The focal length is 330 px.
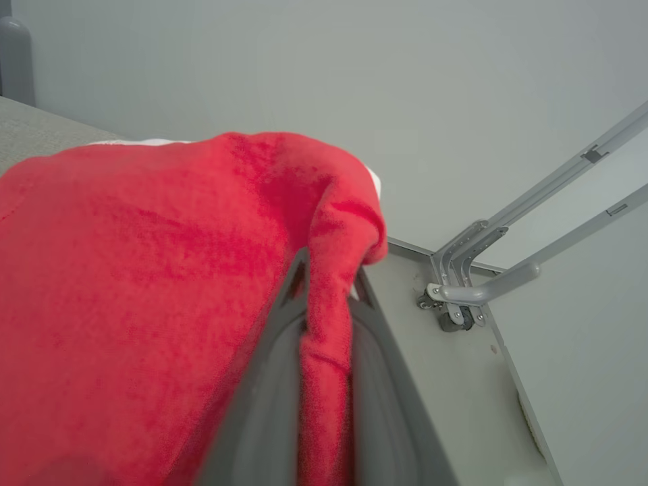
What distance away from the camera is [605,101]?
0.60 metres

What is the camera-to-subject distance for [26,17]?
1.436ft

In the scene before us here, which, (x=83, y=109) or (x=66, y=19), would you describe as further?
(x=83, y=109)

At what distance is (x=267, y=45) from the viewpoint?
1.644 feet

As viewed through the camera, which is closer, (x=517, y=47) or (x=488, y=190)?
(x=517, y=47)

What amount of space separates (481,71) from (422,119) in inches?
4.84

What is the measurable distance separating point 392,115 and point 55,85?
1.855ft

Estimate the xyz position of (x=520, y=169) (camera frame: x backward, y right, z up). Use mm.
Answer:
(-751, 452, 169)

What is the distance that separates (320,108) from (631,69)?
1.814 feet

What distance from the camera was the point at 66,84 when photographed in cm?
51.9

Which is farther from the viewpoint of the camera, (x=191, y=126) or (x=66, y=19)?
(x=191, y=126)

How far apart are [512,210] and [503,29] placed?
1.466 feet

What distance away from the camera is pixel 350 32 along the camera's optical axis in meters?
0.50

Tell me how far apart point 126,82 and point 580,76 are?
784 millimetres

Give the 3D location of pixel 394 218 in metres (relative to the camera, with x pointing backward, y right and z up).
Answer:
(-0.850, 0.181, 0.064)

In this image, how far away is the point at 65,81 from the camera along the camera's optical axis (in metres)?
0.51

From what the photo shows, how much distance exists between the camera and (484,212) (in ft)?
2.80

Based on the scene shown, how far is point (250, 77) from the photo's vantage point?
53.8 cm

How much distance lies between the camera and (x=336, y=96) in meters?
0.58

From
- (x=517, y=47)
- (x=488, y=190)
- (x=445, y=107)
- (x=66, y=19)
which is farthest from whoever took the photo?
(x=488, y=190)

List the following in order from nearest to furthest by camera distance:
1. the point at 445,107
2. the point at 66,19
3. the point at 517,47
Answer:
the point at 66,19, the point at 517,47, the point at 445,107

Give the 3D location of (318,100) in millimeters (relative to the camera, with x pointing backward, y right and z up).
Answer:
(-582, -10, 252)

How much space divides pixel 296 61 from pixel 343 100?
10.5 centimetres
